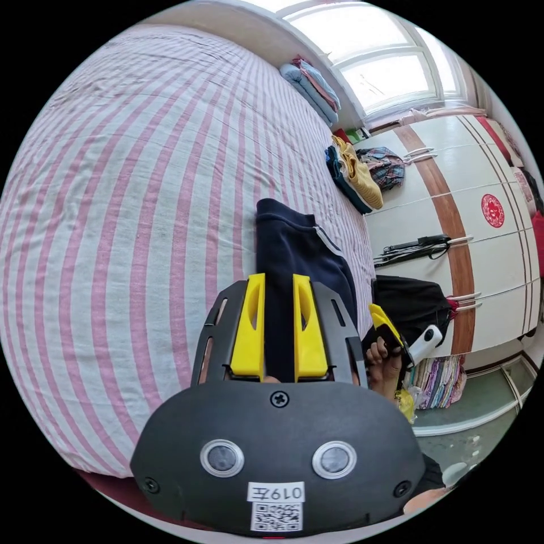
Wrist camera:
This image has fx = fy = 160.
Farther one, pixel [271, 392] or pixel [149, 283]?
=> pixel [149, 283]
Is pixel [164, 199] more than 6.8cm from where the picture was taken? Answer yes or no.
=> Yes
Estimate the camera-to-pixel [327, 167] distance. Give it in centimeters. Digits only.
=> 62.7
